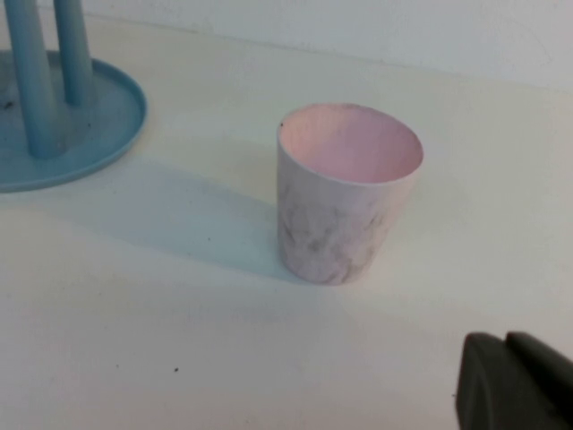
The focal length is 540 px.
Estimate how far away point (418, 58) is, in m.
0.562
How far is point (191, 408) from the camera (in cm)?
24.5
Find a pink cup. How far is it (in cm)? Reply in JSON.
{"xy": [345, 192], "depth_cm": 25.3}
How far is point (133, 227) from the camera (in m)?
0.328
